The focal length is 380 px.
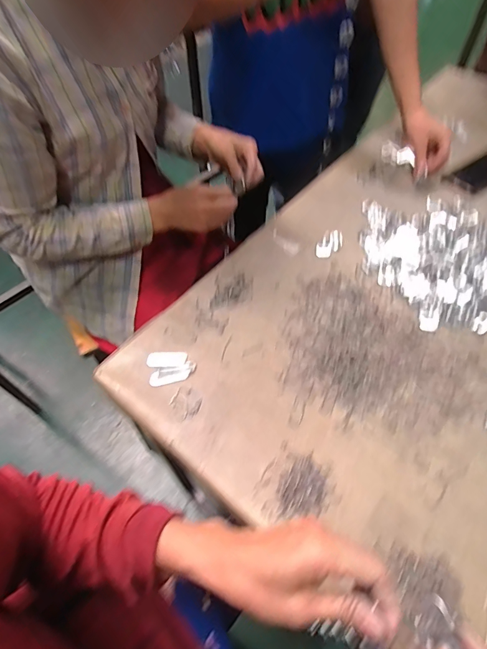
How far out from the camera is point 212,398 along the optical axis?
1.683ft

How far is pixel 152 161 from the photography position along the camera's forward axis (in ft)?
2.35

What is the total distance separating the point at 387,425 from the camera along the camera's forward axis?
1.601 feet

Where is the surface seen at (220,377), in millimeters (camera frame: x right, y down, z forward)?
(-32, 73, 530)

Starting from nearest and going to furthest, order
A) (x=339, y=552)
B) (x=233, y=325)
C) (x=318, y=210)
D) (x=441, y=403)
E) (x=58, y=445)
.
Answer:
(x=339, y=552)
(x=441, y=403)
(x=233, y=325)
(x=318, y=210)
(x=58, y=445)

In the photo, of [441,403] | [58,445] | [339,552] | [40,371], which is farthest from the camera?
[40,371]

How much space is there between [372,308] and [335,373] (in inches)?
5.43

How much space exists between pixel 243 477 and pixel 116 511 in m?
0.18

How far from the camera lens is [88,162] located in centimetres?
56.6

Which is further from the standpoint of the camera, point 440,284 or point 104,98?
point 440,284

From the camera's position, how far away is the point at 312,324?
0.58 m

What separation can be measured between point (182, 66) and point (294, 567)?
1676mm

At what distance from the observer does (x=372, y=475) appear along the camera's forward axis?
45.6 cm

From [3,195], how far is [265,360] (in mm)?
415

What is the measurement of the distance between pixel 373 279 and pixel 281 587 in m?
0.50

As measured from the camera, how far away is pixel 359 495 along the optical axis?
17.43 inches

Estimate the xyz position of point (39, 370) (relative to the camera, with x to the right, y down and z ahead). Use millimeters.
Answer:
(-786, 179, 1464)

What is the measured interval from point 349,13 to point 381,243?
0.44 metres

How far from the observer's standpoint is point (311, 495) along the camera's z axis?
43.5 centimetres

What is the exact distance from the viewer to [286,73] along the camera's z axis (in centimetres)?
83.4

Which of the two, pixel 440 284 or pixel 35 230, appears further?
pixel 440 284

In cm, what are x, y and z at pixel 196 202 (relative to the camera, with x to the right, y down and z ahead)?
(-7.1, -18.5, 57.4)

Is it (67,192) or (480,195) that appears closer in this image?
(67,192)
